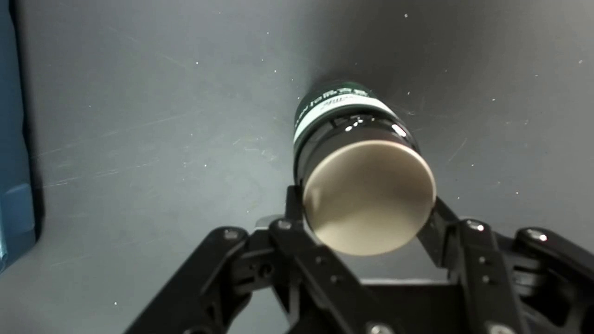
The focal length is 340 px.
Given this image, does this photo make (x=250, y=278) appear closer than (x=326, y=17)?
Yes

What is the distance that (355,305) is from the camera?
7.7cm

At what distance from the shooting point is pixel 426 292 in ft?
0.30

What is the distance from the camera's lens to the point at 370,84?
28.2 cm

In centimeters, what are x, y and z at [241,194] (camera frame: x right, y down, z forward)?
(-5.3, 2.3, 31.5)

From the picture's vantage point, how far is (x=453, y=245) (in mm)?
129

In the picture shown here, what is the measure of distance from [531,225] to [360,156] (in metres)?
0.26

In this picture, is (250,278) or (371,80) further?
(371,80)

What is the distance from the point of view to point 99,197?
1.054 feet

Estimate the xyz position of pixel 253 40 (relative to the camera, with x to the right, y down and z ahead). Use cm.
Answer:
(-3.7, -10.4, 27.6)

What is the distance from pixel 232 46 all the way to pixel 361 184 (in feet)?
0.62

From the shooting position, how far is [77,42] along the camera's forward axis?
0.28 m

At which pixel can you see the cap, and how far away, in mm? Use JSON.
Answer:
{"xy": [371, 200], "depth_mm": 144}

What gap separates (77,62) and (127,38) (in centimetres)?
4.9

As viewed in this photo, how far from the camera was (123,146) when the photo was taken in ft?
1.00

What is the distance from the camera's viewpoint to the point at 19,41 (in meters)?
0.28

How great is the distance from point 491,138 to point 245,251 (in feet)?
0.85

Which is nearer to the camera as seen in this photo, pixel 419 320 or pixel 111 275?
pixel 419 320
